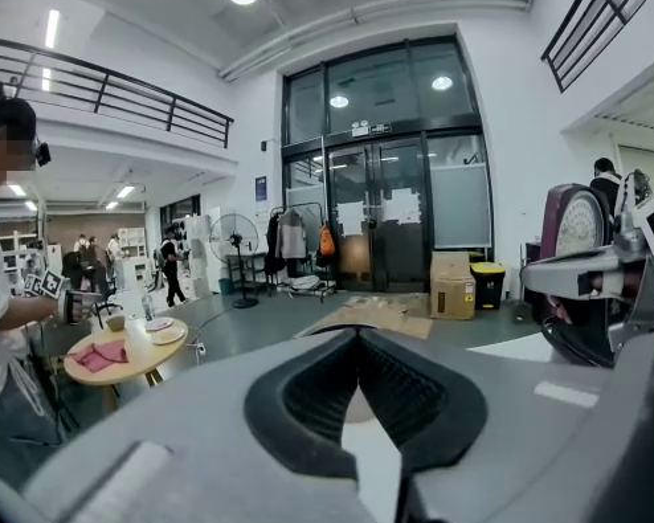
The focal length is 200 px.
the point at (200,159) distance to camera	296 cm
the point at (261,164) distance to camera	338 cm
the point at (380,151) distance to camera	272 cm
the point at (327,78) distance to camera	286 cm
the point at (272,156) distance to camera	325 cm
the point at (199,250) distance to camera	390 cm
